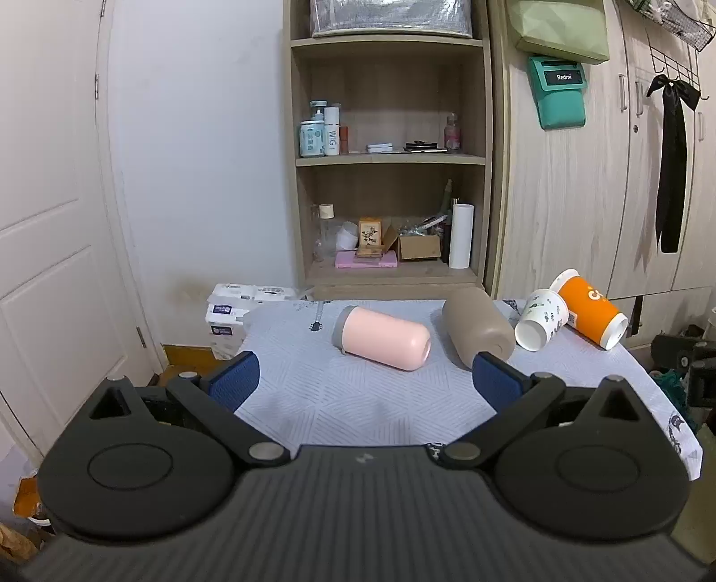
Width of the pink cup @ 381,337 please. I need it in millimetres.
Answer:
60 millimetres
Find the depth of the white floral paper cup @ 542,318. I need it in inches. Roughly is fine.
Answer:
16 inches
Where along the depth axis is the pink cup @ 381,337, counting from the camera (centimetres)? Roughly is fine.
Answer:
39 centimetres
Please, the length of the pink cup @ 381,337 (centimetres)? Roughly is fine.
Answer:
12 centimetres
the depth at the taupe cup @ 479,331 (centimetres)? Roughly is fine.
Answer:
37 centimetres
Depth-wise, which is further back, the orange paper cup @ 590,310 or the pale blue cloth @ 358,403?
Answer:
the orange paper cup
